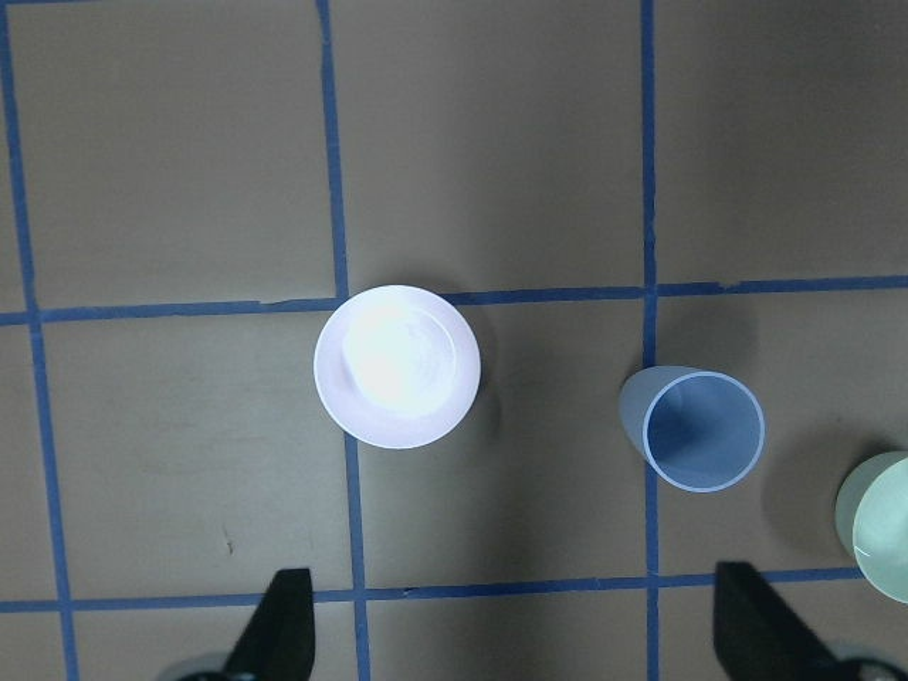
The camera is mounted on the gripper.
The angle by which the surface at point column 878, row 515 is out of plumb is 85 deg.
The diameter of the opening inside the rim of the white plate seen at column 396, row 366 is 113 millimeters.
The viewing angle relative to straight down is 6 deg.
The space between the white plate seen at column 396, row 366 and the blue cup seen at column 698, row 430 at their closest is 103 millimeters.
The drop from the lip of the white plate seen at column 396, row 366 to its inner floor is 38 millimeters.
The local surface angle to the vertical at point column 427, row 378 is 82 deg.
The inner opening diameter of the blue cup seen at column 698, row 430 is 74 millimeters.
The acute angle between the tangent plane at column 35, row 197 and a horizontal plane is 0 deg.
